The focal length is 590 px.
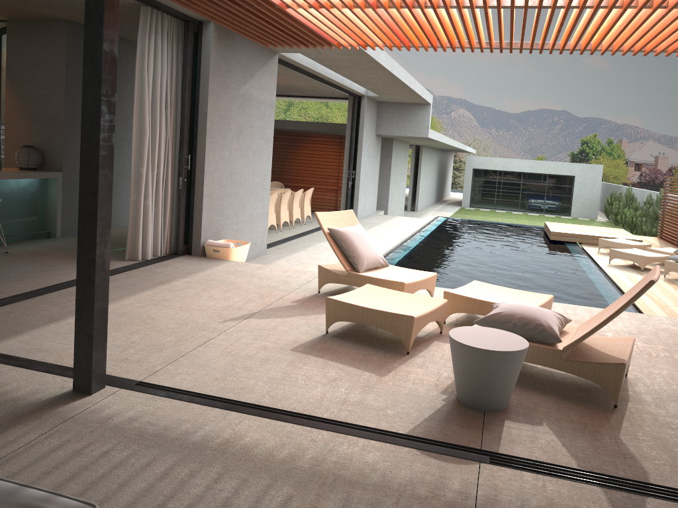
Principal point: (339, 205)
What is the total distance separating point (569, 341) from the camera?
4.01 meters

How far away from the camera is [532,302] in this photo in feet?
16.6

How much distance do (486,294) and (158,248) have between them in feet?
13.2

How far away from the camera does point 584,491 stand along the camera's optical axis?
8.59 ft

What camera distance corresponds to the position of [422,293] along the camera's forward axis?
20.8 ft

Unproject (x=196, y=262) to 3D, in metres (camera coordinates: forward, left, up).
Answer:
(7.13, 1.74, -0.70)

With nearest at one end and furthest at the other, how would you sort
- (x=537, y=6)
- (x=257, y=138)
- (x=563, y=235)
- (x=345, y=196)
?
1. (x=537, y=6)
2. (x=257, y=138)
3. (x=563, y=235)
4. (x=345, y=196)

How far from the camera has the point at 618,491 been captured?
2.64m

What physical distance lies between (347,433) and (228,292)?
3015 millimetres

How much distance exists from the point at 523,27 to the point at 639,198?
75.5 feet

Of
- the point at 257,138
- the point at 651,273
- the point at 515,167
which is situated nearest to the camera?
the point at 651,273

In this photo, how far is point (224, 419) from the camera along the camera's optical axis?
306cm

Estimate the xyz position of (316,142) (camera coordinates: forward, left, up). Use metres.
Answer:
(20.31, 0.77, 2.17)

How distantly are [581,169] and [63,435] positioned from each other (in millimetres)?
30389

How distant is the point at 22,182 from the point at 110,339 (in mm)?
4357

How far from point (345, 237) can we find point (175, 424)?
321 cm

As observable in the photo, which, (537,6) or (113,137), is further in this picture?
(537,6)

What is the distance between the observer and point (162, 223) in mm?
7260

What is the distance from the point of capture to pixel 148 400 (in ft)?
10.6

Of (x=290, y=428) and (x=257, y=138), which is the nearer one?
(x=290, y=428)

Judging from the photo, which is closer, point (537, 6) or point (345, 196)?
point (537, 6)

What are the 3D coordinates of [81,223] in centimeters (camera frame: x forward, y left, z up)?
(317, 139, -10)

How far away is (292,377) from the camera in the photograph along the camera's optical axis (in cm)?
374
